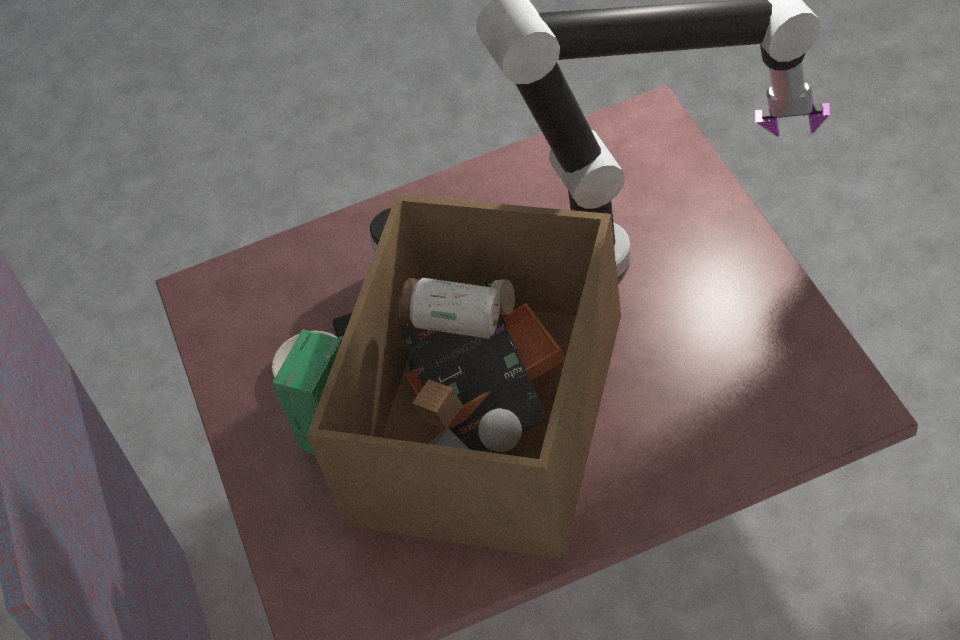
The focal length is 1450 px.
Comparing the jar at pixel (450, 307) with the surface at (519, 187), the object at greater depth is the surface at (519, 187).
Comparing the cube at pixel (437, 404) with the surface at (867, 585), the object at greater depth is the surface at (867, 585).
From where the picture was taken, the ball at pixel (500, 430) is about 1.86 m away.
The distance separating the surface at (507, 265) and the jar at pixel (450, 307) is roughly 0.19 m.
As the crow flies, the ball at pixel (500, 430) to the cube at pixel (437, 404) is 0.09 m.
